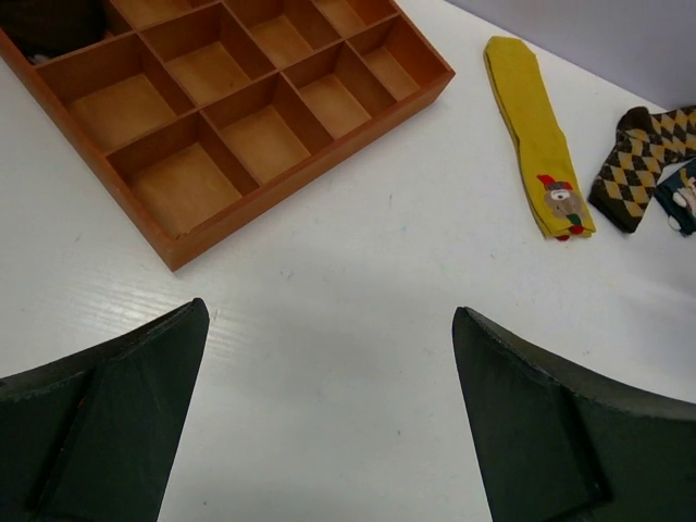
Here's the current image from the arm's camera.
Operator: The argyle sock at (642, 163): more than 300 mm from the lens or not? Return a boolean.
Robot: True
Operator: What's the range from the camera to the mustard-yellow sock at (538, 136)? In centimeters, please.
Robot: I'd estimate 51.9 cm.
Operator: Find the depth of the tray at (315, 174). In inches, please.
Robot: The tray at (315, 174) sits about 15.8 in away.
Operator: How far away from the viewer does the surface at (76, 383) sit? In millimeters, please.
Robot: It's roughly 79 mm from the lens.
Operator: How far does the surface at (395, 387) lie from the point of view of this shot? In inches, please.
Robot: Close to 14.8 in.
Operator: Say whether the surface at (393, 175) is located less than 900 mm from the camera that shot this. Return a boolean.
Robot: True
